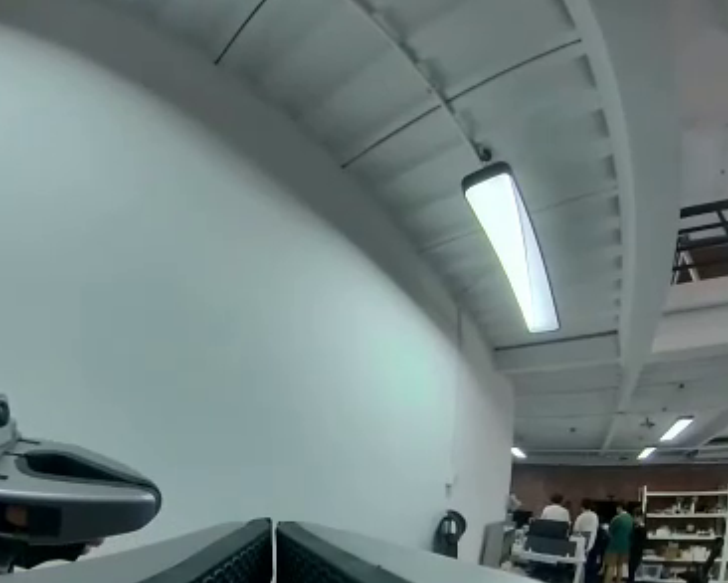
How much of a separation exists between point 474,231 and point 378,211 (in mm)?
568

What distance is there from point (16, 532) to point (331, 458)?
987 mm

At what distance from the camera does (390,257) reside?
1.627 meters

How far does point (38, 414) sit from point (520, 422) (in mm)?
5485

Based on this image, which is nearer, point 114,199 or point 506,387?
point 114,199

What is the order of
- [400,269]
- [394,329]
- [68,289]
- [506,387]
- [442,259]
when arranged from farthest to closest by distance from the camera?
[506,387], [442,259], [400,269], [394,329], [68,289]

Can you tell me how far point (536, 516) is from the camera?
422.1 cm

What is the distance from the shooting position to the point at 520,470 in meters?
5.027

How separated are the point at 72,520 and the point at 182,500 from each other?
627 millimetres

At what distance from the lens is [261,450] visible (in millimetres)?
714

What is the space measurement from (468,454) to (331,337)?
5.170 ft

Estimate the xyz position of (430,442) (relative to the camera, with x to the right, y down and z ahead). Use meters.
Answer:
(0.396, 0.790, 1.524)

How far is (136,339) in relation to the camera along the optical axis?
0.544m

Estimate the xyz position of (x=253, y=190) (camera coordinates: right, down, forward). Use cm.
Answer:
(-35.6, -36.1, 99.3)

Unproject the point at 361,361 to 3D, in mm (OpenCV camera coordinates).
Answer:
(-6, 272, 1185)

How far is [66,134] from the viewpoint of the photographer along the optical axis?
53.4 cm

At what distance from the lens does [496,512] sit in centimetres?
243.6

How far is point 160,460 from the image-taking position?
0.489 meters

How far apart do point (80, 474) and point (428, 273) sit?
1.995 metres

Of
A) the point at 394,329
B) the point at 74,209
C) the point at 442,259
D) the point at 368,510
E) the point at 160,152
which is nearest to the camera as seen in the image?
the point at 74,209

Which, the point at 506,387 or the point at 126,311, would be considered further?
the point at 506,387

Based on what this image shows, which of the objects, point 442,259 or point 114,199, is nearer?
point 114,199

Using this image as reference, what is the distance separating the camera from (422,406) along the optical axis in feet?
4.999
